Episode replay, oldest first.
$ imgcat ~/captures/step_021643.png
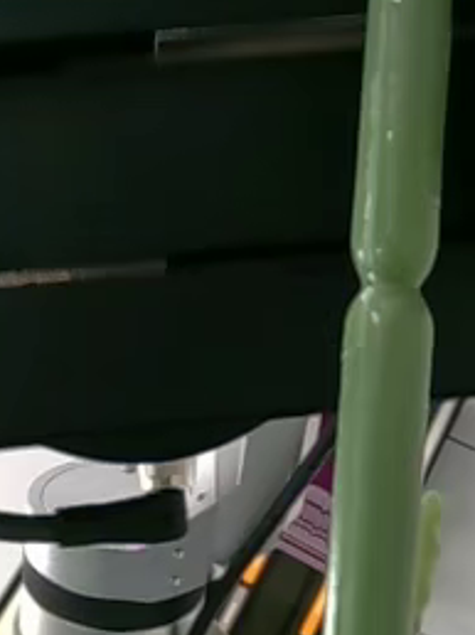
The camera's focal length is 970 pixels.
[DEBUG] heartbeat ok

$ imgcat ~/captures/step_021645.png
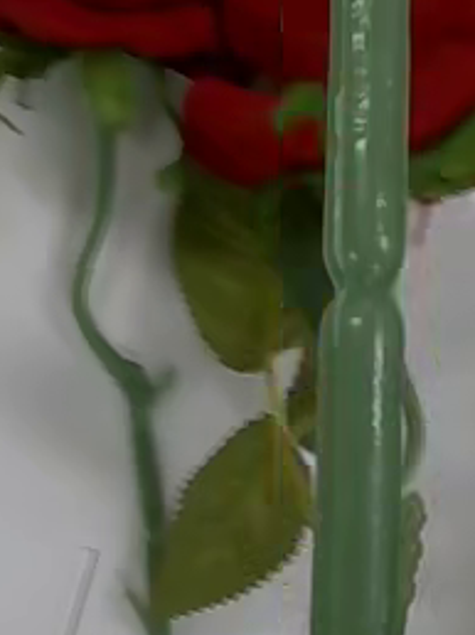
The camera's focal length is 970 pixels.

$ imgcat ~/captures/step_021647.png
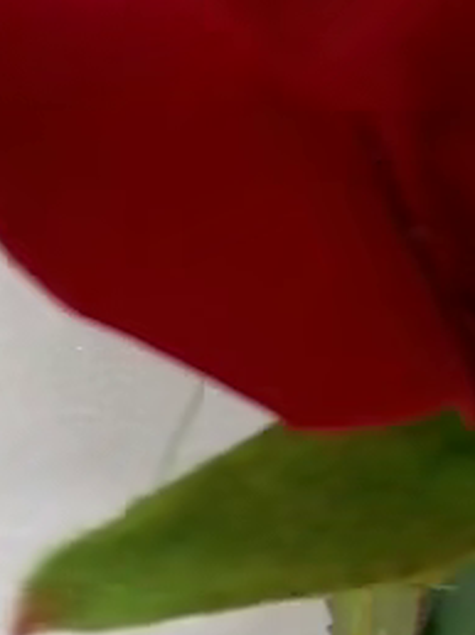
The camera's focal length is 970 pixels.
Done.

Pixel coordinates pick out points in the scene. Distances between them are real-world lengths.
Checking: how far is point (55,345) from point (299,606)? 38 mm
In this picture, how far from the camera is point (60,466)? 101 mm
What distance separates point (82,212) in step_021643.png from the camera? 110 mm
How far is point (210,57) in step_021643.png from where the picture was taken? 110 mm
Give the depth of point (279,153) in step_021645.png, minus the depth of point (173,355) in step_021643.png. 100 mm
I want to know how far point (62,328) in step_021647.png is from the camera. 96 mm
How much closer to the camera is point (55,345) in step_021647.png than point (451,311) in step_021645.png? 174 mm
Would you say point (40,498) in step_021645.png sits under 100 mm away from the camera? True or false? false
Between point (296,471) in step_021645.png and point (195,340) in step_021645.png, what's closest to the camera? point (296,471) in step_021645.png
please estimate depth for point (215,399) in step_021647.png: 95 mm
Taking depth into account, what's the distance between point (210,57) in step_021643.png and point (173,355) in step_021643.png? 33 mm
